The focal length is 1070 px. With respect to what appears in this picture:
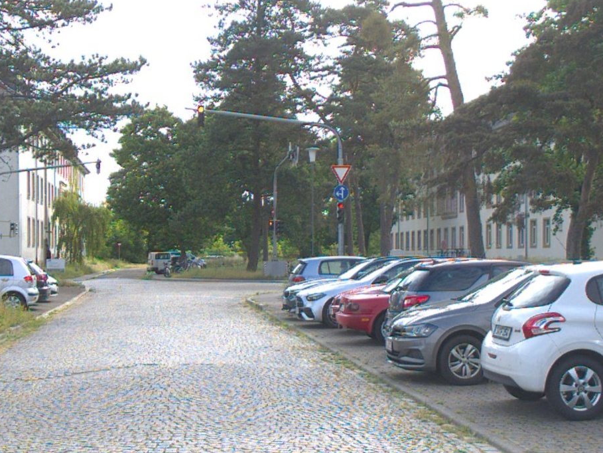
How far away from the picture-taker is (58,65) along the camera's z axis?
51.9 metres

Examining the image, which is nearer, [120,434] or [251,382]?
[120,434]

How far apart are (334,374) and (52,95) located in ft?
119

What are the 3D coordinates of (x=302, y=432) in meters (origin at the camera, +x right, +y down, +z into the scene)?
(0.01, 1.71, 9.29)

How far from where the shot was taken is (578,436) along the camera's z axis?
977 centimetres

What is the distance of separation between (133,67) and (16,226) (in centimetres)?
2177

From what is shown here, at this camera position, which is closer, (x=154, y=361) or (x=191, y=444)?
(x=191, y=444)

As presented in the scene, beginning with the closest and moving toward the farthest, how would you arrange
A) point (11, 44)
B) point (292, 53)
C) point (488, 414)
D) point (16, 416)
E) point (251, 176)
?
point (16, 416) → point (488, 414) → point (11, 44) → point (292, 53) → point (251, 176)

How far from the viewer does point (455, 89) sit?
47941 mm

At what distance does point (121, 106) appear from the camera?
168ft

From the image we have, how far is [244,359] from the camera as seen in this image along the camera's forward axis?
626 inches

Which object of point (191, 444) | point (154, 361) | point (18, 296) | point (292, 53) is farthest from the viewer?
point (292, 53)

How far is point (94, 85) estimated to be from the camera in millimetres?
50726

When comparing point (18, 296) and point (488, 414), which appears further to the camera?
point (18, 296)

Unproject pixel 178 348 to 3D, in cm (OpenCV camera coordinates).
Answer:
(-203, 190, 1746)

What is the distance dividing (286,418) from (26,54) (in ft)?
135

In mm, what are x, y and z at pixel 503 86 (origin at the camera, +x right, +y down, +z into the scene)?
(5452, -3618, 29894)

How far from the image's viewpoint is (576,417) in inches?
422

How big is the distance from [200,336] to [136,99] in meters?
28.6

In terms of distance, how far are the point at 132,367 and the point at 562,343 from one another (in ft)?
20.2

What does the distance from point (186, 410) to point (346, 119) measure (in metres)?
53.6

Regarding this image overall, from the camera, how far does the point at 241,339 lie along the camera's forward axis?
64.9 ft

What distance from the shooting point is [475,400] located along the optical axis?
1202cm
